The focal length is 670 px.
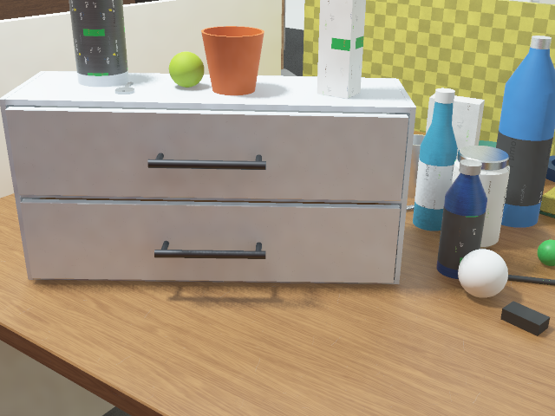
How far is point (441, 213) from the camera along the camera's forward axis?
1.105 m

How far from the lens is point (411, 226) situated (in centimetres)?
113.1

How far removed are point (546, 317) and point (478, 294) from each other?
3.65 inches

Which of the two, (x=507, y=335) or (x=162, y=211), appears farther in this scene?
(x=162, y=211)

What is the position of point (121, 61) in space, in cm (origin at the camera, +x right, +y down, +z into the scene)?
(-21.2, -19.9, 92.5)

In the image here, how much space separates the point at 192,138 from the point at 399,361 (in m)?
0.375

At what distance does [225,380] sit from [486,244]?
1.654 ft

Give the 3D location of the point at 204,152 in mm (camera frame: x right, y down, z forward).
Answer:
(-94, -72, 867)

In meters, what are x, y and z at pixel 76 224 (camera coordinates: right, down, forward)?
(-0.268, 0.021, 0.912)

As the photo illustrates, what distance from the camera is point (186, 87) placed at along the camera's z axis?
0.924 metres

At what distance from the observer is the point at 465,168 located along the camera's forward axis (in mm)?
920

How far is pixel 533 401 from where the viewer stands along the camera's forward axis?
0.728 meters

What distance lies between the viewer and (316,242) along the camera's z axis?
918 mm

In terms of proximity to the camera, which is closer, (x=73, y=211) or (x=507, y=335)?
(x=507, y=335)

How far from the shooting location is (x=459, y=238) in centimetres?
94.5

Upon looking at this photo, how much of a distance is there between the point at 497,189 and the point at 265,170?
376mm

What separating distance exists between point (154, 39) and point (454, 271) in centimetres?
82.1

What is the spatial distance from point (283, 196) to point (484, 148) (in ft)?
1.197

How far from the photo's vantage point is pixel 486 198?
3.067ft

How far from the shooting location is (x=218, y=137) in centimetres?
85.9
